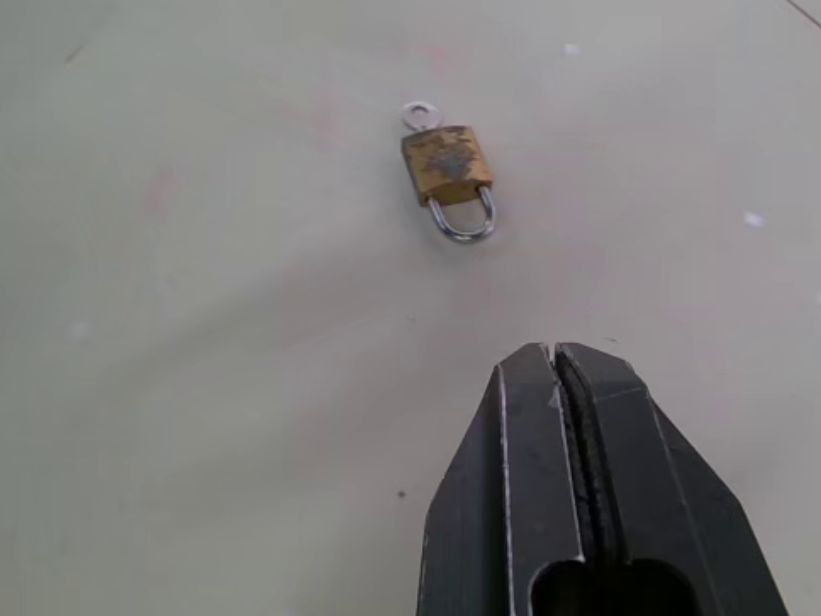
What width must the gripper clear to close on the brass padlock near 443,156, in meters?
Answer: It's about 0.023 m across.
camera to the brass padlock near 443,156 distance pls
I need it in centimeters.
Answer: The brass padlock near 443,156 sits about 20.3 cm away.
